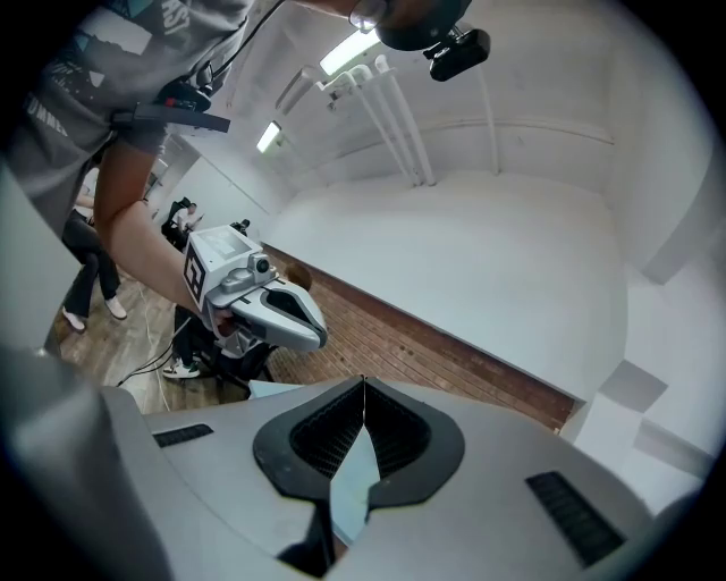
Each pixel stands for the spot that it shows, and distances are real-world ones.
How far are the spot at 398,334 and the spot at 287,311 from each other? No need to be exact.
4 ft
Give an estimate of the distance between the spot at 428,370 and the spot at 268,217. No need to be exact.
16 ft
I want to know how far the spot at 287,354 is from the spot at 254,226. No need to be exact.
12 ft
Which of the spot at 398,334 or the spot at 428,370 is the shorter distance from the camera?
the spot at 428,370
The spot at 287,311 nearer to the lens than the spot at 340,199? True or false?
true
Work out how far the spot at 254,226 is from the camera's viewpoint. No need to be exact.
13 ft
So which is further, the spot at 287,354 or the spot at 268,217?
the spot at 268,217
